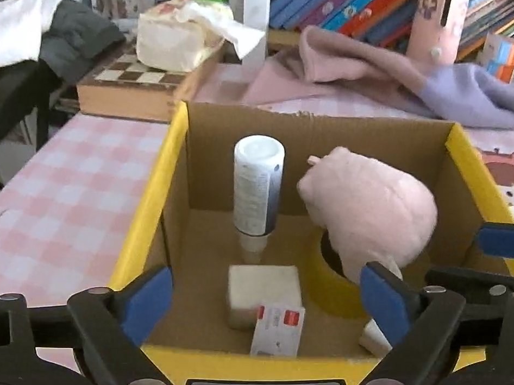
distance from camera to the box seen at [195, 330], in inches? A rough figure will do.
The camera is 11 inches from the box seen at [195, 330].
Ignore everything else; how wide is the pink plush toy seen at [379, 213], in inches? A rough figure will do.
About 3 inches, judging by the image.
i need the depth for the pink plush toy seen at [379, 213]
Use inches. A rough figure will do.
10 inches or so.
